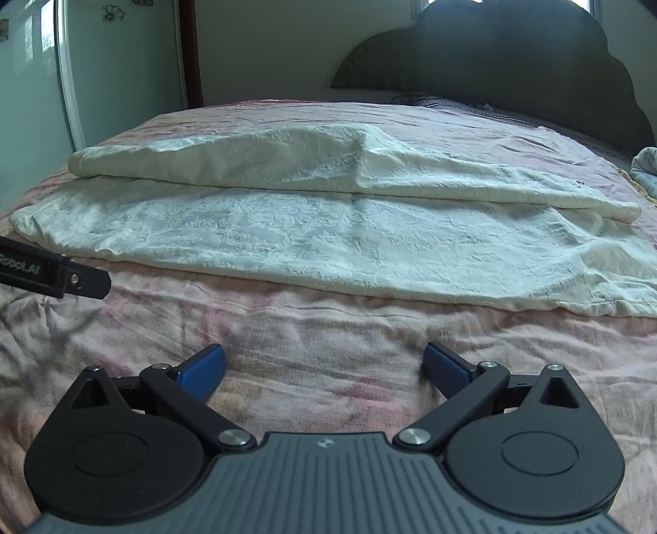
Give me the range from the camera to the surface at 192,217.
25.8 centimeters.
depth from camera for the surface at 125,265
20.5 centimeters.
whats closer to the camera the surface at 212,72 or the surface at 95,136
The surface at 95,136.
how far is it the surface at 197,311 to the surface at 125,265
9.1 centimeters.
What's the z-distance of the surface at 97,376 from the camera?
6.8 centimeters.
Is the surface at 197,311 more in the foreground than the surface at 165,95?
Yes.
